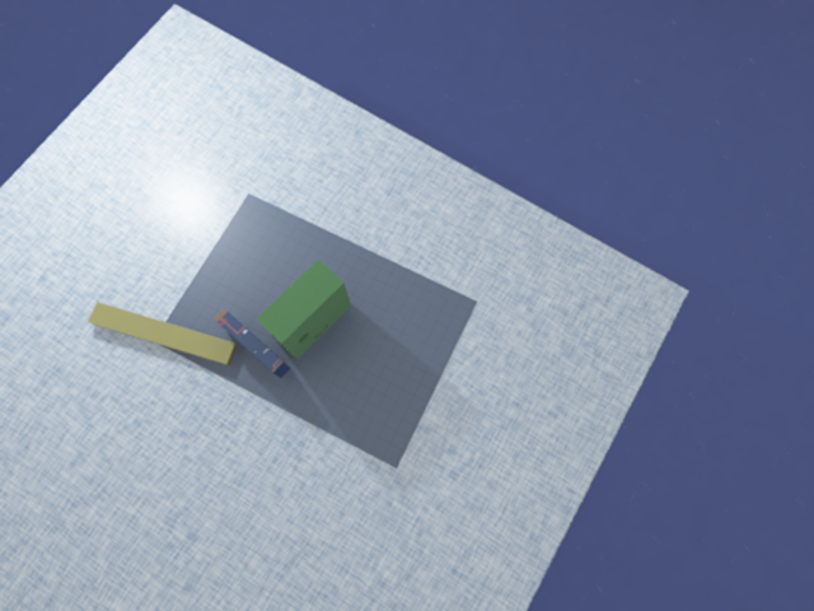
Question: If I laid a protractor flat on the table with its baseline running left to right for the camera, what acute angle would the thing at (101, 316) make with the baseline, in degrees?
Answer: 16

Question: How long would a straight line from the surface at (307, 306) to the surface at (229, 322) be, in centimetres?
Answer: 13.8

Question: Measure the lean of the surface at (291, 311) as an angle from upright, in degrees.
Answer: 90

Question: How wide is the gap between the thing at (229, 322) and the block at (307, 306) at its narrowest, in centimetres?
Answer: 1.6

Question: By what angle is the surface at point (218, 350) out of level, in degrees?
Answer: 0

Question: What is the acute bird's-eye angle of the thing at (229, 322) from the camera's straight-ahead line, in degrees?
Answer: 51

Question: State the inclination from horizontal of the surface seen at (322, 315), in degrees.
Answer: 90

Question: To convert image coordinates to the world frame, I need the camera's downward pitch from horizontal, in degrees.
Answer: 74

